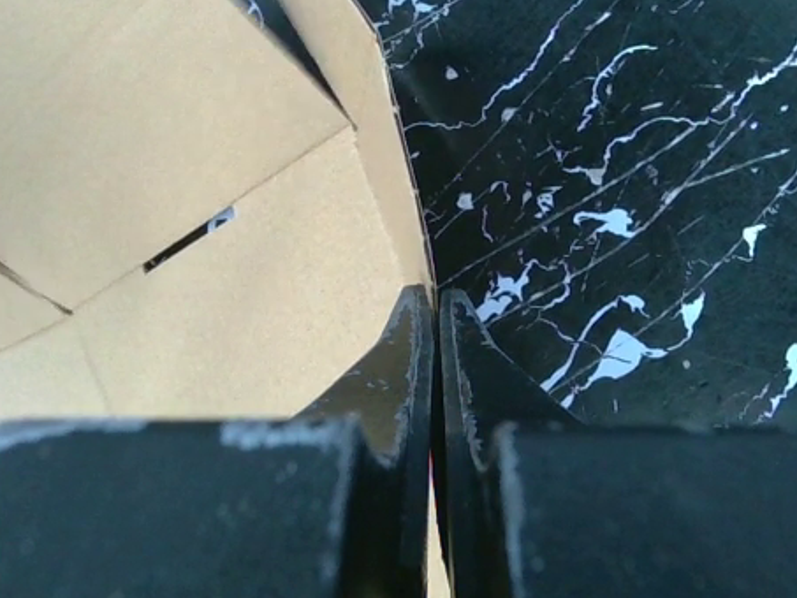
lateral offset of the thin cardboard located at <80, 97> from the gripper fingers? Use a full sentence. With respect to the gripper tips, the lateral displacement of the thin cardboard located at <80, 97> is 0.122 m left.
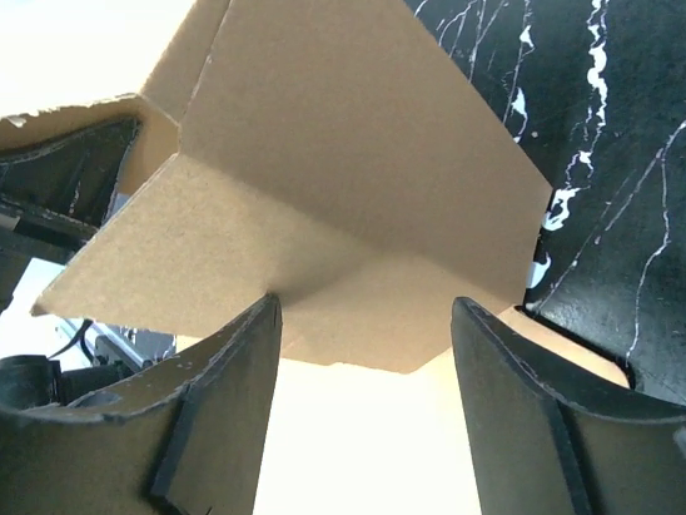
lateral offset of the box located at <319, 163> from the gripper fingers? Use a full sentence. With respect to the gripper tips, the lateral displacement of the box located at <319, 163> is 0.011 m left.
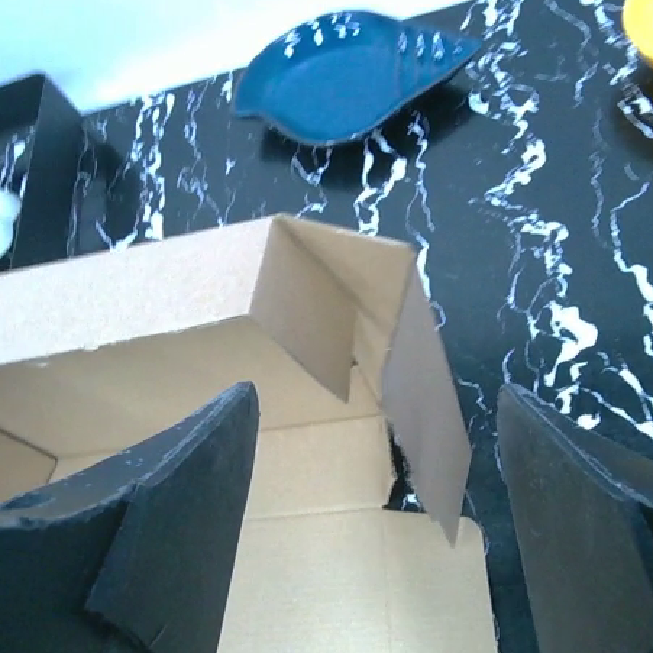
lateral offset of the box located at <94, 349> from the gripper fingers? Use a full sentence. With respect to the gripper tips, the lateral displacement of the box located at <94, 349> is 0.105 m left.
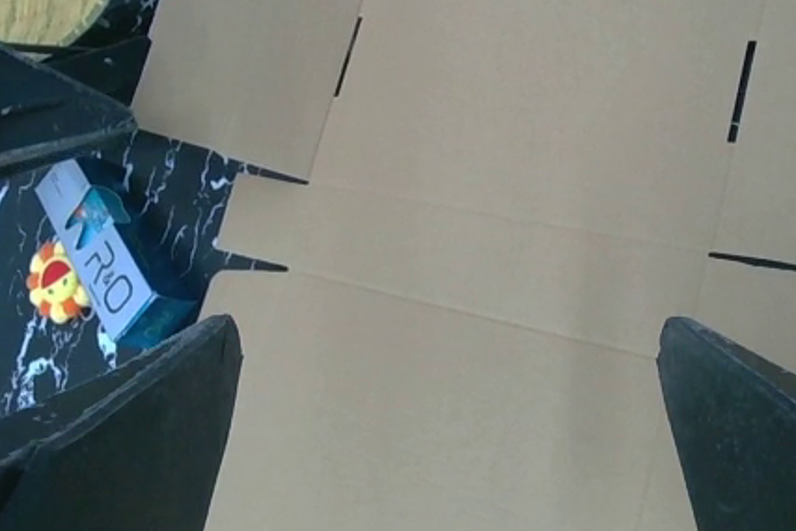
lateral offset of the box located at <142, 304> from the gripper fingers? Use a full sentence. With respect to the gripper tips, the lateral displacement of the box located at <142, 304> is 0.211 m left.
